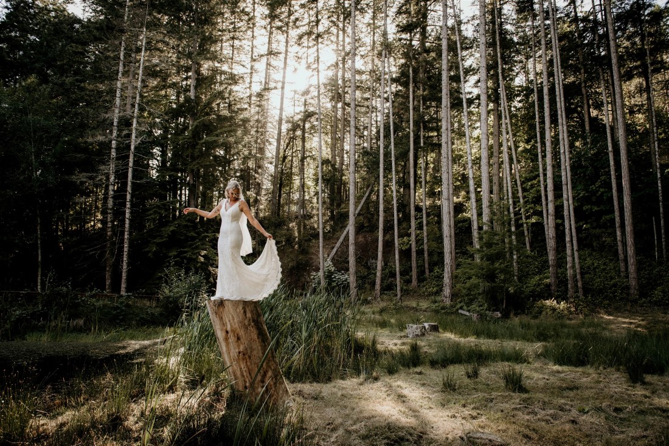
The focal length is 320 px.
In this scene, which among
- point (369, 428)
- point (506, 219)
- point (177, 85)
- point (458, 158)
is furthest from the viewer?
point (458, 158)

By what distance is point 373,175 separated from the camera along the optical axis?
18.7 meters

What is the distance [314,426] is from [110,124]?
53.3 feet

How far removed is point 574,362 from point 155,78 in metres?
19.2

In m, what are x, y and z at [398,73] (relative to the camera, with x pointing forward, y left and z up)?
(16.52, -3.34, 7.81)

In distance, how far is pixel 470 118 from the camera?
20.2 m

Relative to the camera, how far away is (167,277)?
13.2 metres

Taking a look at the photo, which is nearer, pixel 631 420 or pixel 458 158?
pixel 631 420

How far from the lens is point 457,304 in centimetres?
1127

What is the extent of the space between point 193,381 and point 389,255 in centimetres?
1614

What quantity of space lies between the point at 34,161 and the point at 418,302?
17.1m

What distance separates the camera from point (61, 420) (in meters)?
2.82

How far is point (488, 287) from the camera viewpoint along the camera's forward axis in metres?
9.46

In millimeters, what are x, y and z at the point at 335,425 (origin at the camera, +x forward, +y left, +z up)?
(3033, -9, -1934)

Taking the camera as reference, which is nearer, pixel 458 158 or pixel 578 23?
pixel 578 23

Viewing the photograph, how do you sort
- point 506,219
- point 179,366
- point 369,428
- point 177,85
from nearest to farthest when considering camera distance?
1. point 369,428
2. point 179,366
3. point 506,219
4. point 177,85

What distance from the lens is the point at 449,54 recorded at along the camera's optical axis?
1560 cm

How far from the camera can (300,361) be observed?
468 centimetres

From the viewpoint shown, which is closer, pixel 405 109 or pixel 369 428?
pixel 369 428

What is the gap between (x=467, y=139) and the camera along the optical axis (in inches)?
485

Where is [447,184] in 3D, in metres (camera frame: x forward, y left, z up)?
(12.38, -4.43, 1.51)

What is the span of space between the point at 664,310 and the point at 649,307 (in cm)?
42

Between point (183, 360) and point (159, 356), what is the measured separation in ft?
0.96
